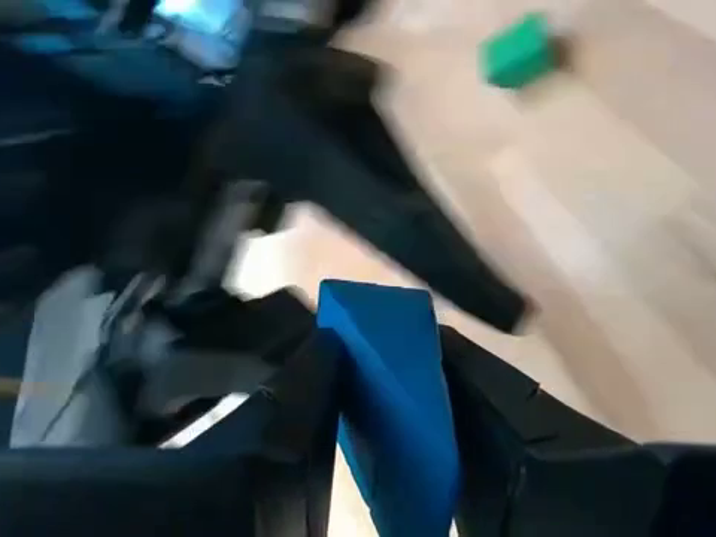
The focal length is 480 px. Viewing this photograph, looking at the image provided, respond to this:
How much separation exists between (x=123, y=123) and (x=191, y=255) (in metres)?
0.042

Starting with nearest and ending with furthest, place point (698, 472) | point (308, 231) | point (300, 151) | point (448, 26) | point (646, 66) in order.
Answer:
point (698, 472) < point (300, 151) < point (646, 66) < point (448, 26) < point (308, 231)

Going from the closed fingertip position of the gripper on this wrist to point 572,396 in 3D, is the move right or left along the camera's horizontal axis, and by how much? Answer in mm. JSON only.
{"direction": "right", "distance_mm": 91}

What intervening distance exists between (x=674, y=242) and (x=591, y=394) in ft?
0.243

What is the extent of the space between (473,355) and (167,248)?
0.093 m

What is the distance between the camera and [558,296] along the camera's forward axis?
24.1 centimetres

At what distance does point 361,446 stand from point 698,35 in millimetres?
253

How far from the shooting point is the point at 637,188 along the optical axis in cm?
22.9

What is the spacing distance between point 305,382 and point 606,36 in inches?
10.93

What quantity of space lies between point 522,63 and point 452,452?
0.266 m

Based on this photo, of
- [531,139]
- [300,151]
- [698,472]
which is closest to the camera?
[698,472]

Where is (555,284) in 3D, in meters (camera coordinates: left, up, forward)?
(-0.098, -0.008, 0.244)

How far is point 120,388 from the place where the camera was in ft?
0.476

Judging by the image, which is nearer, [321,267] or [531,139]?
[531,139]

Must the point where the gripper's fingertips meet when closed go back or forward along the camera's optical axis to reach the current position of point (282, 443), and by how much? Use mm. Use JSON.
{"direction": "back", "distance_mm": 50}

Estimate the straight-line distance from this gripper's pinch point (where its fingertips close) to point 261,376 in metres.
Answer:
0.047

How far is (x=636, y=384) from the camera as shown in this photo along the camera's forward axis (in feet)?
0.670

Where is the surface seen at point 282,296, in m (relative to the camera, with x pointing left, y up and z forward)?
(0.028, -0.010, 0.177)

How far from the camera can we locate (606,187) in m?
0.241

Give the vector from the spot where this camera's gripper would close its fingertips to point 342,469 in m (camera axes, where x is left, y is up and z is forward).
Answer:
(0.015, -0.108, 0.197)

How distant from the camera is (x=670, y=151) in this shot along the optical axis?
0.735ft

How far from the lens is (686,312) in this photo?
199 millimetres

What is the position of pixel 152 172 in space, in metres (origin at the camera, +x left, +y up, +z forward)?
(0.054, 0.025, 0.125)

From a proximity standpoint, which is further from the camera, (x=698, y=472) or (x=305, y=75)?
(x=305, y=75)

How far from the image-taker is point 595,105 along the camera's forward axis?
10.19 inches

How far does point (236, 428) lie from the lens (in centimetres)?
6.3

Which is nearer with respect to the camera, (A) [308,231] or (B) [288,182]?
(B) [288,182]
